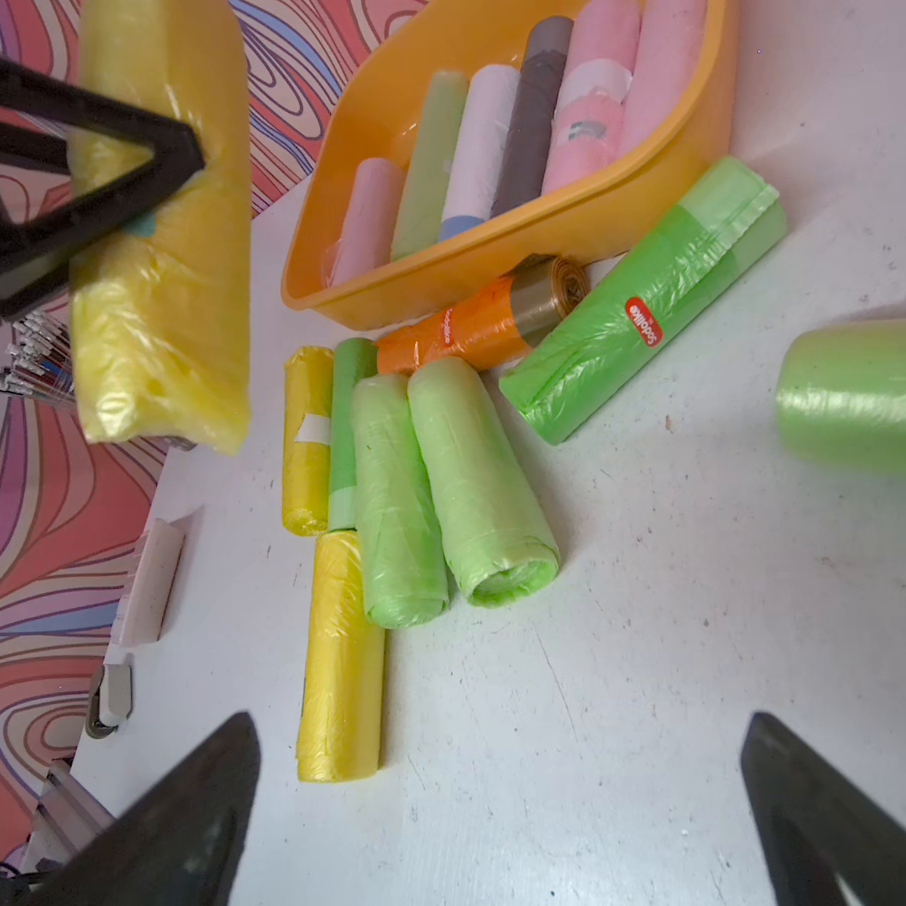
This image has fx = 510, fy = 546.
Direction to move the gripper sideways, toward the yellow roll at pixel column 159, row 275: left.
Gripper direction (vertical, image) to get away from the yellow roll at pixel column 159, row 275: down.
